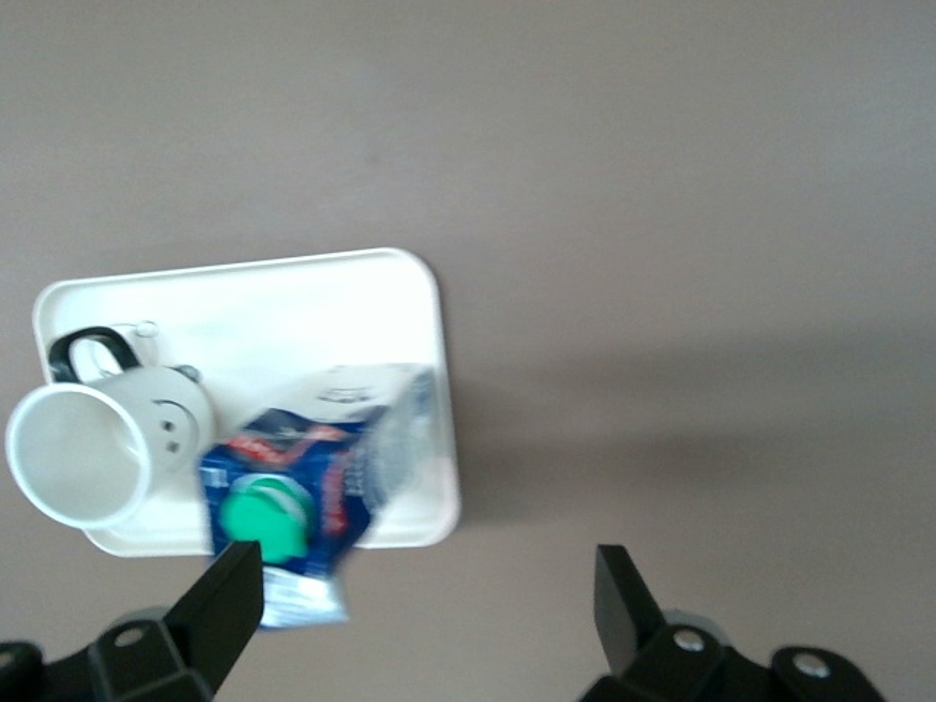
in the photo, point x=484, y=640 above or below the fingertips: below
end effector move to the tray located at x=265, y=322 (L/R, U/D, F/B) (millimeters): 135 to the left, 53 up, 251 forward
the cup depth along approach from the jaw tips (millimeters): 213
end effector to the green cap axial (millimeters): 58
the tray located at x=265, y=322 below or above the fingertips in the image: above
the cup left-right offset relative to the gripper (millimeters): 239 to the left
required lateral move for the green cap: left
